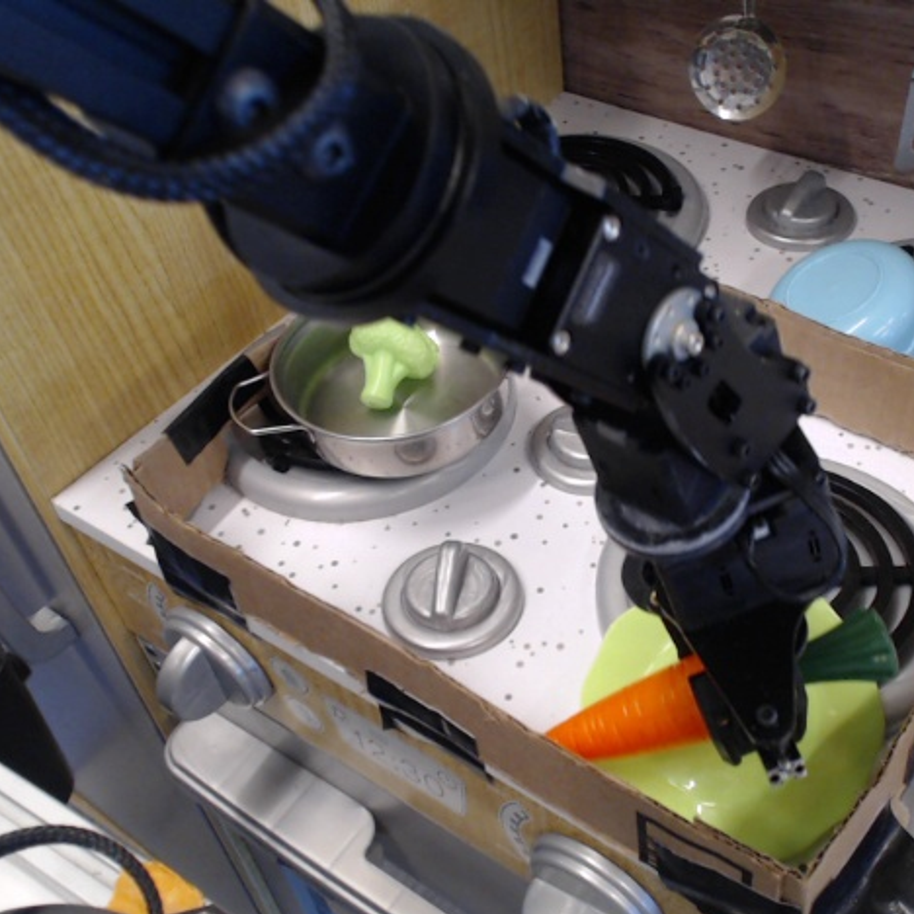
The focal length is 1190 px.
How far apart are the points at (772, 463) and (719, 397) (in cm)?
3.5
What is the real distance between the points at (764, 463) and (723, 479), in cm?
1.7
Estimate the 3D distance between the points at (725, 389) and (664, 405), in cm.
3.3
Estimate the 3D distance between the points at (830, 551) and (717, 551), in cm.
4.0
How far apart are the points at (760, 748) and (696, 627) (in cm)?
3.6
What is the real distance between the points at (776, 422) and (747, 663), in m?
0.07
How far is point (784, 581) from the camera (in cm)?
31.0
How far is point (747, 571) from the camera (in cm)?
30.2
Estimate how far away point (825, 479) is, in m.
0.29
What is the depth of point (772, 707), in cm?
29.9
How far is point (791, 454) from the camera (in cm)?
29.1
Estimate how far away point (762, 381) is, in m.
0.26
